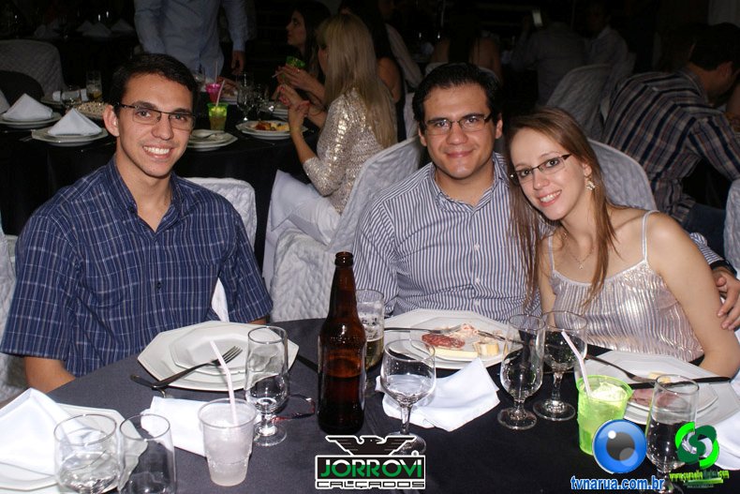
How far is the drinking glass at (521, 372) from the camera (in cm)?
128.6
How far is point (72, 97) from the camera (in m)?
3.514
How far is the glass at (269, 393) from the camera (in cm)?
121.9
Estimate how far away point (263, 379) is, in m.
1.187
